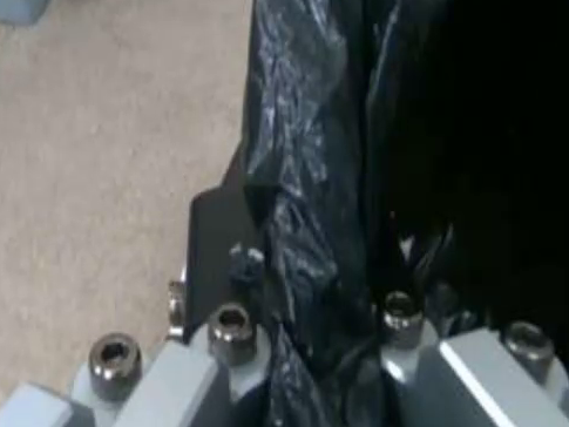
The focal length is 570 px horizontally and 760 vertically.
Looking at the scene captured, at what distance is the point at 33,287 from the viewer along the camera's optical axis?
46.9 cm

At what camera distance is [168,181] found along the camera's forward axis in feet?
1.689

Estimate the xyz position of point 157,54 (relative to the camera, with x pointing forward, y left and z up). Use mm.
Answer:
(573, 129, 121)

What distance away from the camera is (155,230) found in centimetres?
49.4

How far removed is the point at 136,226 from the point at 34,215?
98mm

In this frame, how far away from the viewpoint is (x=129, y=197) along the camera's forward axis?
508 mm

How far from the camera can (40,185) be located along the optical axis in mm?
512

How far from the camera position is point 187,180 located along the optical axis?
20.24 inches

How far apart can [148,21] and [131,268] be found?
21.9 centimetres

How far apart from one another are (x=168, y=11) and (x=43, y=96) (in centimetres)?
14.6

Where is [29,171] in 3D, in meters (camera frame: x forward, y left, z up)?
(0.520, 0.242, 0.029)

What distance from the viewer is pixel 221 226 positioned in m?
0.131

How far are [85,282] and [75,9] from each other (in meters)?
0.258

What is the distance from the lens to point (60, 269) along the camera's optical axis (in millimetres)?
477

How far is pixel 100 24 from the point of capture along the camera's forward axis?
596mm

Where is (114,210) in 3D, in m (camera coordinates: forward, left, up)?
(0.502, 0.152, 0.002)
